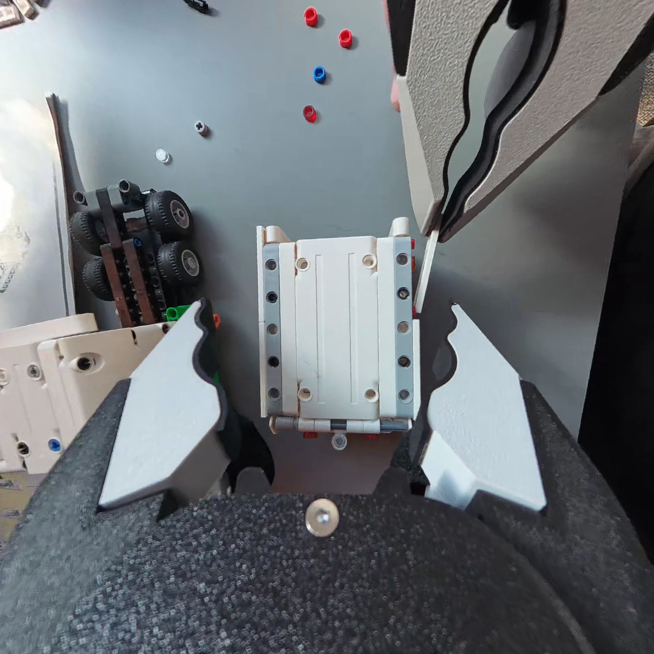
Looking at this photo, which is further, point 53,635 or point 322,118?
point 322,118

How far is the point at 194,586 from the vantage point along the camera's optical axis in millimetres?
42

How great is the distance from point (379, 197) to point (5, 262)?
27.9 cm

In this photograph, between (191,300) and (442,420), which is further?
(191,300)

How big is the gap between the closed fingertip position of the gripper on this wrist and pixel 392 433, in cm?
11.3

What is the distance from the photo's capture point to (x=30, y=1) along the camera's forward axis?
19.1cm

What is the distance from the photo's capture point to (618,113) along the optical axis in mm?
157

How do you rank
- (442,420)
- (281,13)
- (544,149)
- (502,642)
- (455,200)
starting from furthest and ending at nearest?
1. (281,13)
2. (455,200)
3. (544,149)
4. (442,420)
5. (502,642)

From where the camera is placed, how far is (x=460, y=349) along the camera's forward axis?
97mm

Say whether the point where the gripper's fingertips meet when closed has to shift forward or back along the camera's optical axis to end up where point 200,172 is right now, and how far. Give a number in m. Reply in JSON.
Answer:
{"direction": "forward", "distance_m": 0.040}

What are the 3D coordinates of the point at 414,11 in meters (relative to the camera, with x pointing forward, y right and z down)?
(0.078, 0.025, -0.089)

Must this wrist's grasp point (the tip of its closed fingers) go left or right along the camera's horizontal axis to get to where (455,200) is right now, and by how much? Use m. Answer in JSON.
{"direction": "right", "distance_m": 0.055}

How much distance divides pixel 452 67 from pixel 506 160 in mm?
35

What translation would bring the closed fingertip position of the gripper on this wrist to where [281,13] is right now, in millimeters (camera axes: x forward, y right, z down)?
(20, -29, -183)

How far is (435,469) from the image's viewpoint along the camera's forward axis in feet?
0.223

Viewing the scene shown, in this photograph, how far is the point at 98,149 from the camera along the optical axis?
19.9 centimetres

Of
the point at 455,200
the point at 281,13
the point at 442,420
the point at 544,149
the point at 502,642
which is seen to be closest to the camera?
the point at 502,642

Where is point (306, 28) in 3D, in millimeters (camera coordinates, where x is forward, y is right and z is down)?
(172, -13, -187)

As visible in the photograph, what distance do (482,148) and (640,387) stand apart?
247 millimetres

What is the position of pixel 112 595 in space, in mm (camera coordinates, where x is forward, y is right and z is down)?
(41, -32, 40)

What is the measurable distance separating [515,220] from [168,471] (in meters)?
0.212

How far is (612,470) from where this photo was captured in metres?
0.266

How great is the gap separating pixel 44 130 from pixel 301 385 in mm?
264

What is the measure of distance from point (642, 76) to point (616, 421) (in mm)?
252

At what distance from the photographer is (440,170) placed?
0.105 m

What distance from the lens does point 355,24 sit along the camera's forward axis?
0.168m

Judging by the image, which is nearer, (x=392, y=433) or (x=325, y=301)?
(x=325, y=301)
